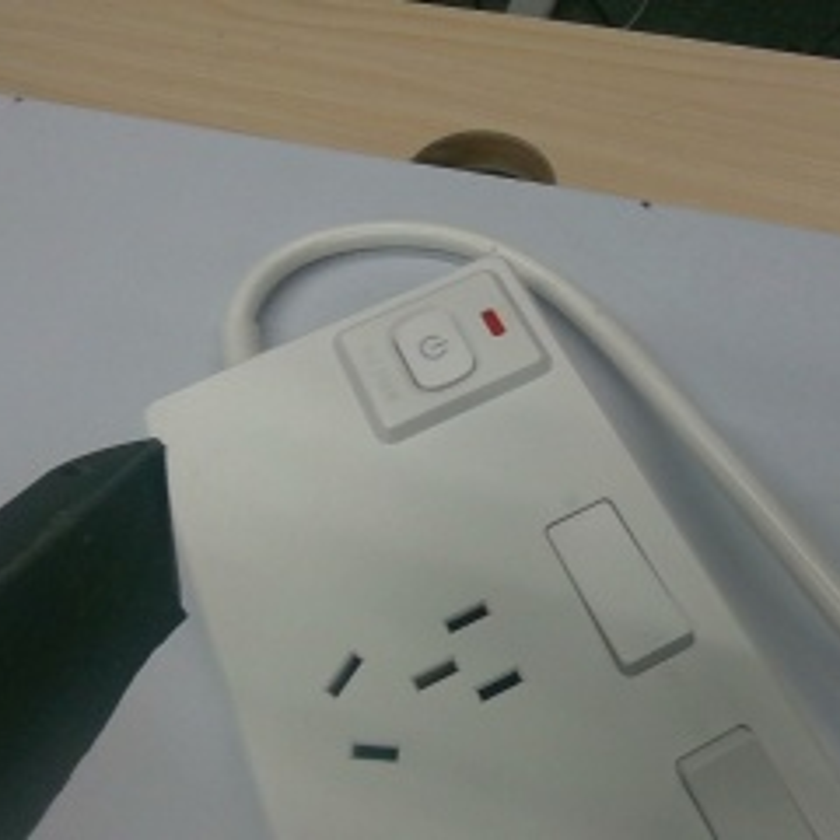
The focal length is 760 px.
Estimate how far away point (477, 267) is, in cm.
16.7
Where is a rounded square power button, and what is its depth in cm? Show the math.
Location: (432, 348)
Edges: (408, 362), (461, 335)
Apparent span = √((461 - 408)² + (362 - 335)²) = 59 px
Actual span ≈ 1.2 cm
Distance from the camera = focal length · actual span / apparent span = 760 · 1.2 / 59 = 15.5 cm
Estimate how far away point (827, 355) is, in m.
0.179
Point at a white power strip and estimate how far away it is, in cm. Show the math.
Location: (505, 684)
Edges: (246, 731), (684, 544)
Apparent span = √((684 - 246)² + (731 - 544)²) = 476 px
Actual span ≈ 8.2 cm
Distance from the camera = focal length · actual span / apparent span = 760 · 8.2 / 476 = 13.1 cm
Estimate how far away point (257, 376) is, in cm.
15.8
